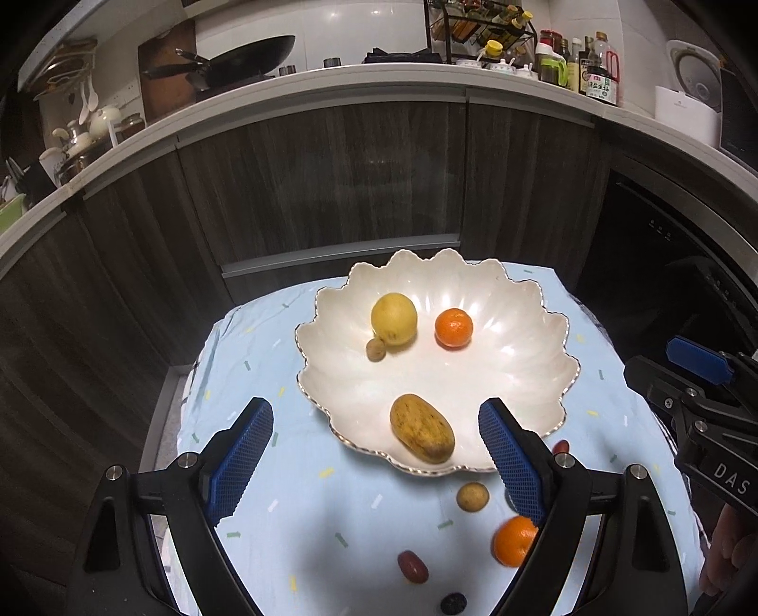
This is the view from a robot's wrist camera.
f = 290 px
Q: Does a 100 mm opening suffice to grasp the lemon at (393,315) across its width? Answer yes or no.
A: Yes
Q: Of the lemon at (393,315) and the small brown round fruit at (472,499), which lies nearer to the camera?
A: small brown round fruit
